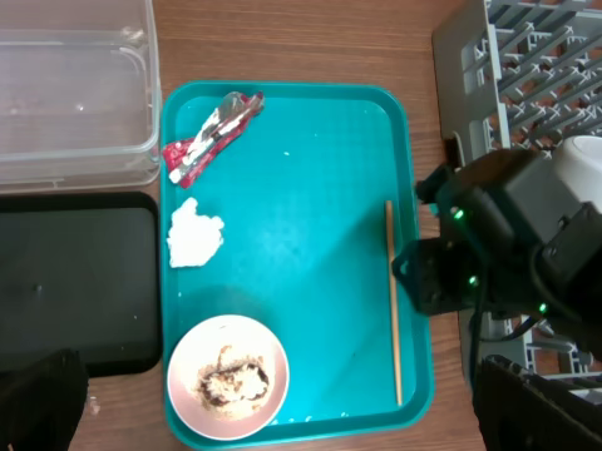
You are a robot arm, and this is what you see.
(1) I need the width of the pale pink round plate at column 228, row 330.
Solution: Roughly 12.1 cm
